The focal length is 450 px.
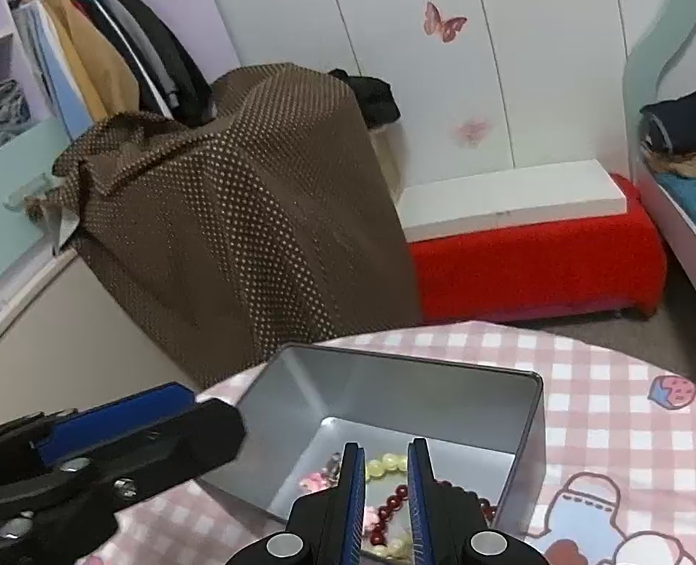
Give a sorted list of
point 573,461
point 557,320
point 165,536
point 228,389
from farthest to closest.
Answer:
point 557,320
point 228,389
point 165,536
point 573,461

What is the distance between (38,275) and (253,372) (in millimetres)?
742

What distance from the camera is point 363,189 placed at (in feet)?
3.270

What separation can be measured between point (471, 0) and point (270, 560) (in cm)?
138.3

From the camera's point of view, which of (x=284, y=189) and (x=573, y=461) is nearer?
(x=573, y=461)

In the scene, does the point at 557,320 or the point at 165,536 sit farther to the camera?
the point at 557,320

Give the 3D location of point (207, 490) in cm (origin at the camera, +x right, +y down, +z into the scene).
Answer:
(-6.9, 9.6, 19.1)

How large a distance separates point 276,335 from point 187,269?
222mm

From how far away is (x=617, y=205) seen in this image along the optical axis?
1.003m

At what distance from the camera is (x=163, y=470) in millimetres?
94

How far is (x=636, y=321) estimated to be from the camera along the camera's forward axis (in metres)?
1.136

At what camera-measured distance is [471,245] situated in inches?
44.47

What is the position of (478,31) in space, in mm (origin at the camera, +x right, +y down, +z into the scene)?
(356, -746, 1133)

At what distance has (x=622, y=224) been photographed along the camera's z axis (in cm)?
99.4

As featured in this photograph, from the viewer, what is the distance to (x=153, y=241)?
81.7 cm

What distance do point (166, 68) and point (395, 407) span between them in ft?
4.140

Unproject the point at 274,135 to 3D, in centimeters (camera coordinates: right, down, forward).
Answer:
(-12.9, -26.0, 75.8)

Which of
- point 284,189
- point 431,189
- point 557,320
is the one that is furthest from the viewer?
point 431,189

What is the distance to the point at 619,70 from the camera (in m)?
1.067

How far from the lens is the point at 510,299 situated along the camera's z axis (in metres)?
1.185

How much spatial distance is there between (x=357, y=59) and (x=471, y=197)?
548 mm

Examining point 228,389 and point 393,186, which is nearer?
point 228,389

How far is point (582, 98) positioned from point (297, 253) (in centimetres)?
102.6
